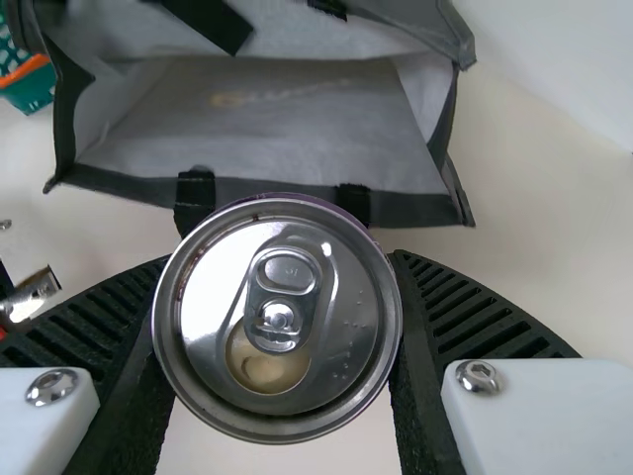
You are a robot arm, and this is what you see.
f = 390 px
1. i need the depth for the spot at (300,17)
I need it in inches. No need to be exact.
Close to 10 in.
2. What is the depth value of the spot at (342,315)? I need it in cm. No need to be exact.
The spot at (342,315) sits about 9 cm away.
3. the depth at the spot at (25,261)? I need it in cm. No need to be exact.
Around 42 cm.
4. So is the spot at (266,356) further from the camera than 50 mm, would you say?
Yes
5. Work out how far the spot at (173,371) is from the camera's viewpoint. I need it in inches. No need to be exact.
It's about 3 in away.
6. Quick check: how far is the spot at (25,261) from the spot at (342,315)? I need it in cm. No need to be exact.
Just about 47 cm.
